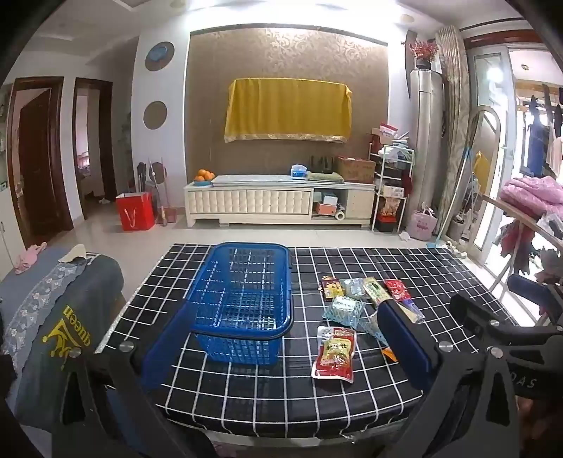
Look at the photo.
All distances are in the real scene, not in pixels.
[INFO] spatial distance pixel (x=252, y=345) to pixel (x=272, y=88): 2.0 m
[INFO] spatial distance pixel (x=225, y=121) to pixel (x=326, y=397): 2.2 m
[INFO] spatial distance pixel (x=211, y=61) to pixel (x=159, y=212): 1.7 m
[INFO] sensor-to-pixel (x=326, y=397) distance: 0.3 m
